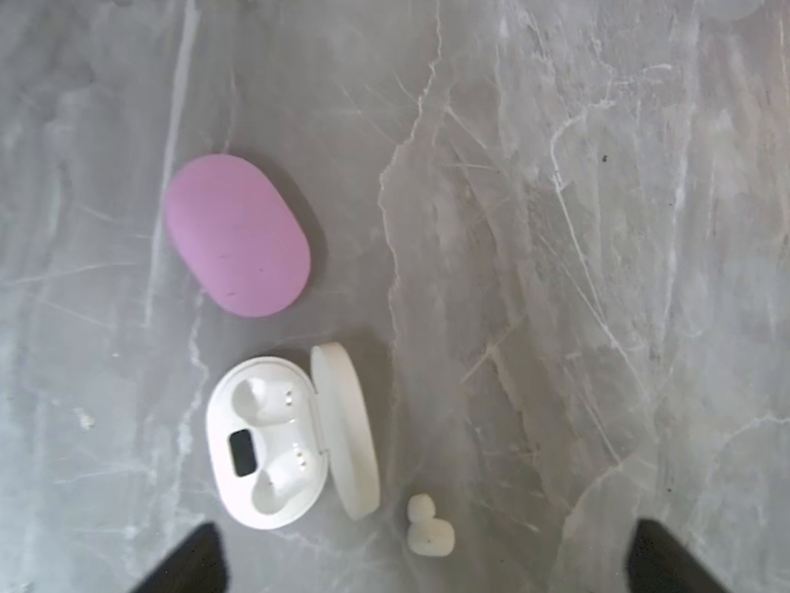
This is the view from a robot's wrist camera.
To centre the matte lilac pebble case near <237, 234>, which direction would be productive to pan, left or right? left
To centre the matte lilac pebble case near <237, 234>, which direction would be counterproductive to pan, right or left? right
